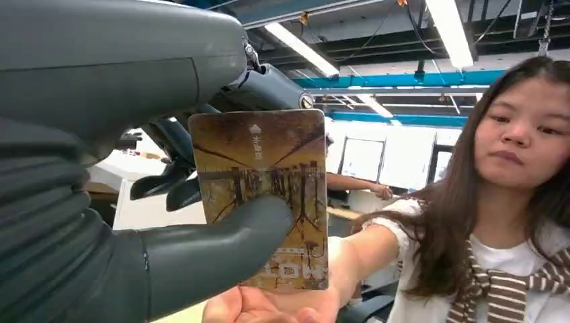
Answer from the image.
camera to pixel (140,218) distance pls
It's about 55.8 centimeters away.

